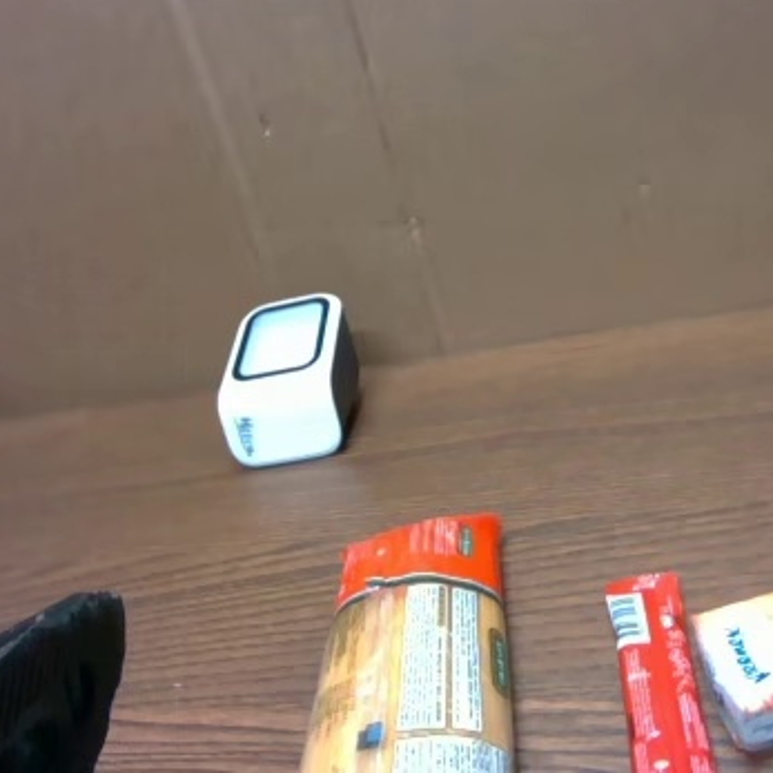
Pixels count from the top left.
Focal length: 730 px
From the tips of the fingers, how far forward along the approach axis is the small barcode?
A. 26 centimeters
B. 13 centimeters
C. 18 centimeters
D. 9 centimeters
C.
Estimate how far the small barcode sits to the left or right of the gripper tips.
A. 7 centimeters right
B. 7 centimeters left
A.
